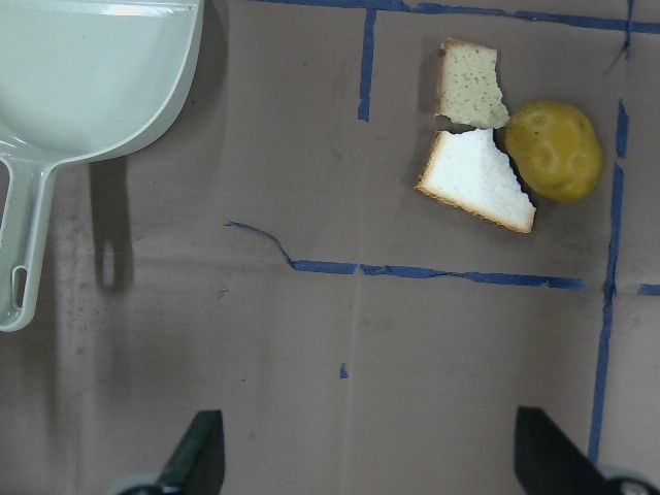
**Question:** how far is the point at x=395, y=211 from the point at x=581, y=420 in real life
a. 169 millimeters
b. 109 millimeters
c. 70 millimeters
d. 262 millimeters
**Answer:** d

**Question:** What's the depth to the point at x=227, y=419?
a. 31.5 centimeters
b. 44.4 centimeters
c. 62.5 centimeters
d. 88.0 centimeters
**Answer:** b

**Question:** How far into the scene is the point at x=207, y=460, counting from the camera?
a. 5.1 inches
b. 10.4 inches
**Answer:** a

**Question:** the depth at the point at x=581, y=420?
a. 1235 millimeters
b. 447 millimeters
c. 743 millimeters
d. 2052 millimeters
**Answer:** b

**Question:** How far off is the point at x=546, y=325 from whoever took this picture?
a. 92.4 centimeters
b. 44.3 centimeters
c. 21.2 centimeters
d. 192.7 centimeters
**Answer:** b

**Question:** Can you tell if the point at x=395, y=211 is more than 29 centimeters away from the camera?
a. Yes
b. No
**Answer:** a

